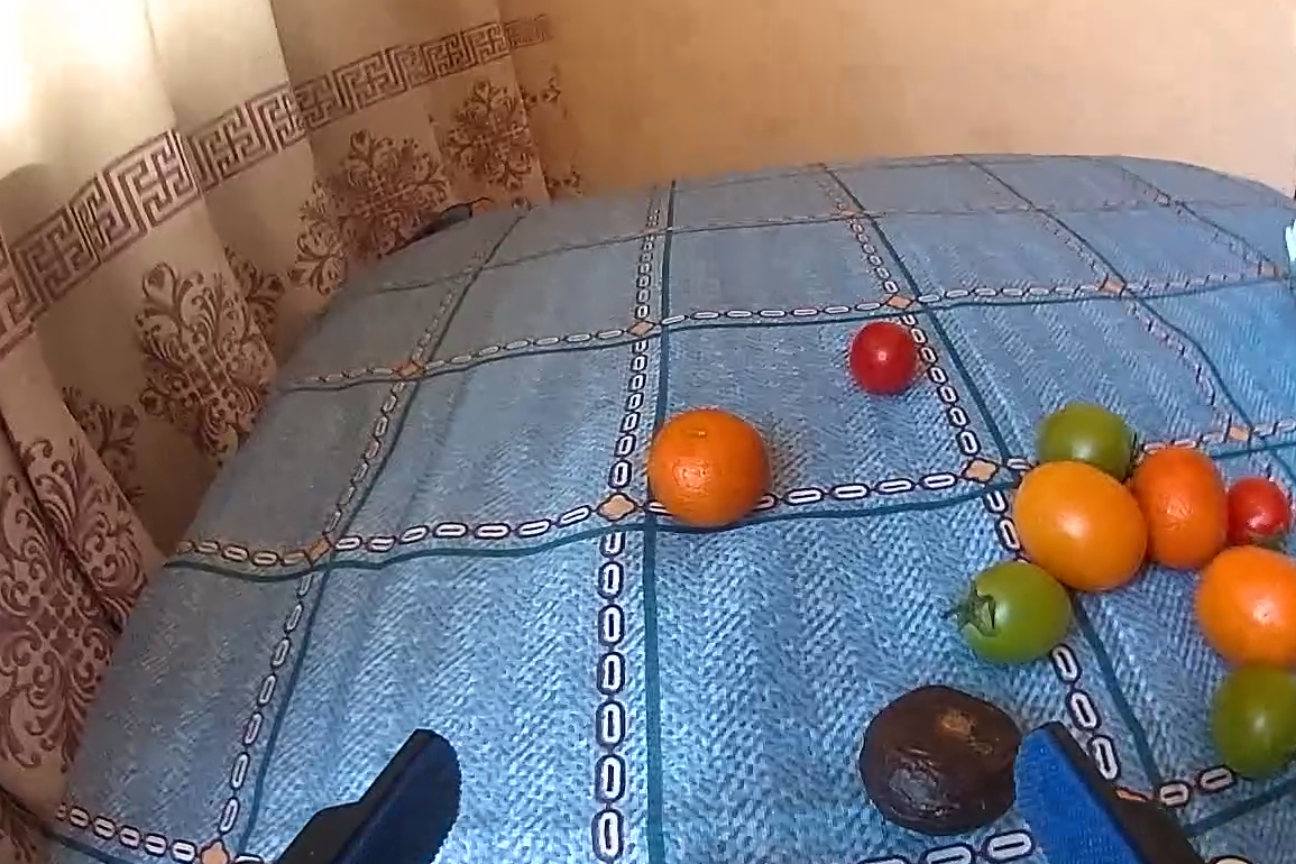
With view-space z negative in front of the camera, would the small red tomato seen at (884, 354) or the green fruit seen at (1014, 612) have a z of greater magnitude? Pick the small red tomato seen at (884, 354) or the green fruit seen at (1014, 612).
a) the small red tomato
b) the green fruit
=> a
If the small red tomato seen at (884, 354) were picked up and set down right beside the dark avocado, would it have moved mostly toward the camera or away from the camera?
a) away from the camera
b) toward the camera
=> b
Would a small pan to the right move the green fruit seen at (1014, 612) closer to the edge of the picture?
a) yes
b) no
=> b
If you cropped rows off the bottom of the photo one at a time, which of the dark avocado or the green fruit seen at (1014, 612) would disappear first?
a) the green fruit
b) the dark avocado
=> b
